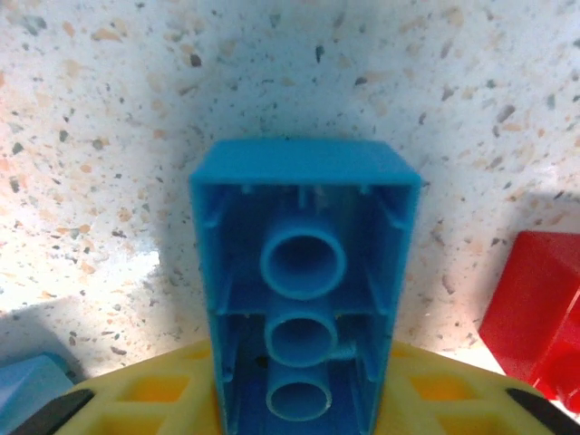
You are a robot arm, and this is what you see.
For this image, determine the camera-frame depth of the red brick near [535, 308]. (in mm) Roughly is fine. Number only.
74
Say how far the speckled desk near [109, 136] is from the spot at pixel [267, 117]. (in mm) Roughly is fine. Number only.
31
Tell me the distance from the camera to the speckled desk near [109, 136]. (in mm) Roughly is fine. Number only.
68
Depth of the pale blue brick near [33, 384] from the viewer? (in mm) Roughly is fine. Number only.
83
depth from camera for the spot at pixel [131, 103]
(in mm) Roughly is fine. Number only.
66
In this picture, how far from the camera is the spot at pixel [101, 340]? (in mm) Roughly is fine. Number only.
91
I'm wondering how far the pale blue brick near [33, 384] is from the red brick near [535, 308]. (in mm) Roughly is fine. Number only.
115
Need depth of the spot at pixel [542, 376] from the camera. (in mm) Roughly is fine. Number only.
76
